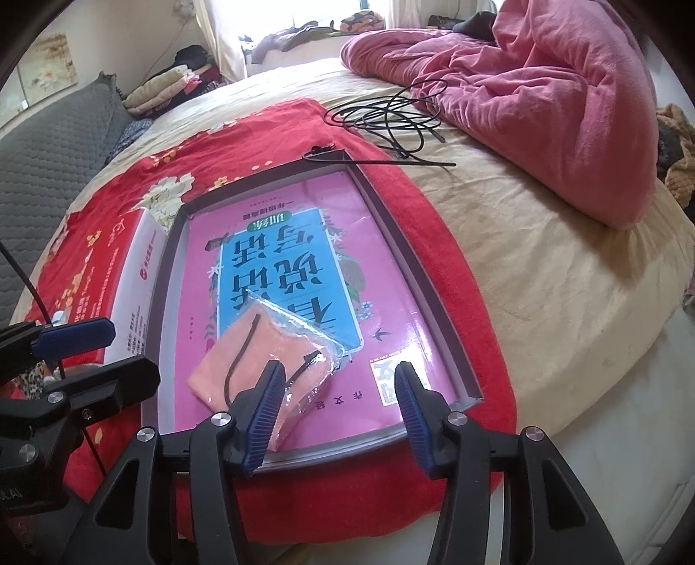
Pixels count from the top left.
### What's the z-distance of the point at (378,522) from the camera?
About 13.4cm from the camera.

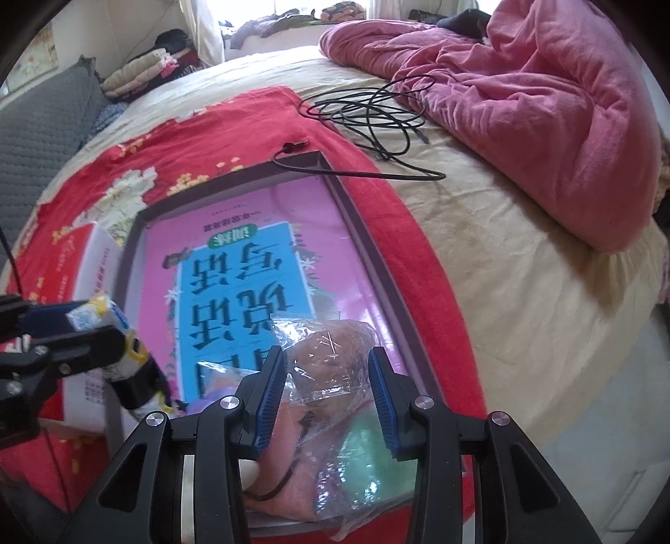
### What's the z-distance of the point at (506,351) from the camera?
About 16.6cm from the camera.

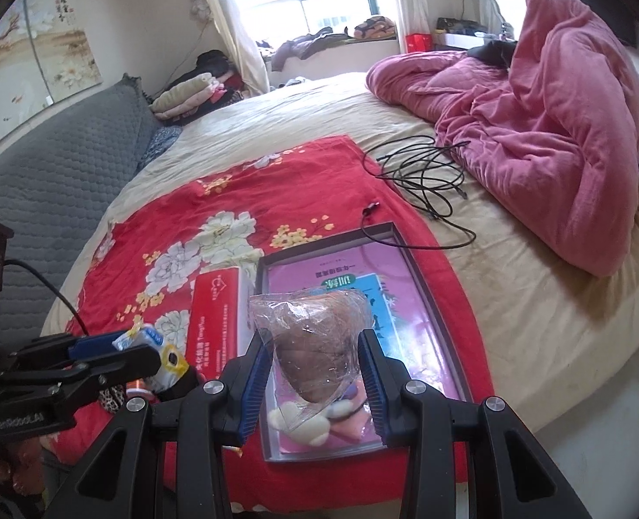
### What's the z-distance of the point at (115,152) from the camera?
About 107.1cm from the camera.

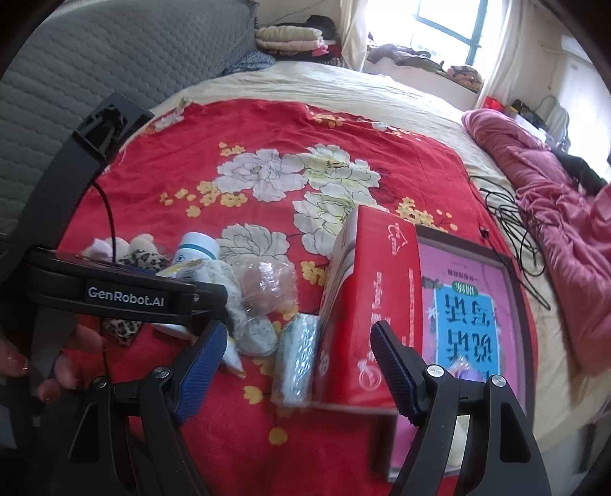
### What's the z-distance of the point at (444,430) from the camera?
About 4.5cm from the camera.

